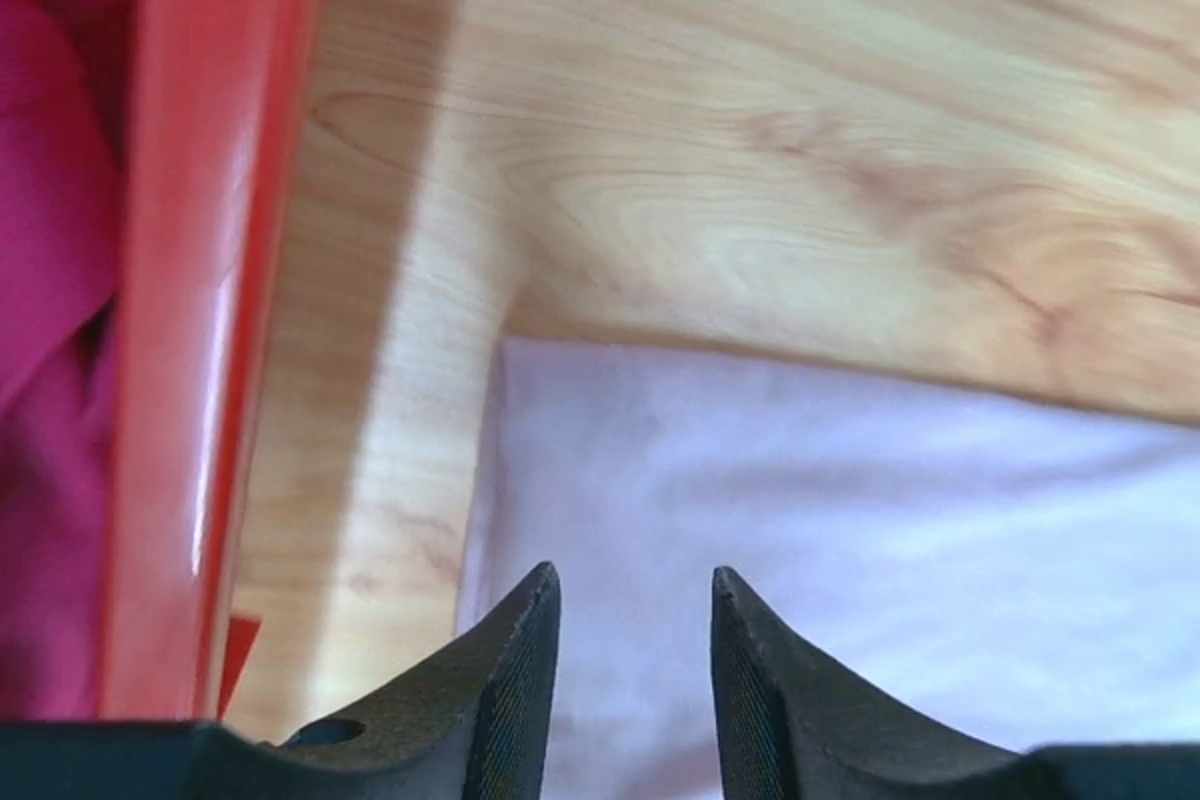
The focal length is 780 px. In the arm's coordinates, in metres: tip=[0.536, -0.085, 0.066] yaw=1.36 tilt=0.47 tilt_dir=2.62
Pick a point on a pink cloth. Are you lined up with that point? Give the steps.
Pink cloth: pixel (55, 107)
Where the gripper would land: (608, 488)
Error right in the picture ≈ -0.071 m
Error up in the picture ≈ 0.082 m
Picture right, in the arm's axes = (cos(yaw), sin(yaw)) = (cos(1.36), sin(1.36)) = (0.209, 0.978)
Picture up, in the arm's axes = (-sin(yaw), cos(yaw)) = (-0.978, 0.209)
Move = error right × picture right + error up × picture up = -0.071 × (0.209, 0.978) + 0.082 × (-0.978, 0.209) = (-0.095, -0.052) m
New position = tip + move = (0.536, -0.085) + (-0.095, -0.052) = (0.441, -0.137) m
Length of the move = √((-0.095)² + (-0.052)²) = 0.108 m
Lined up (within 0.02 m)? 0.108 ≥ 0.02, so no
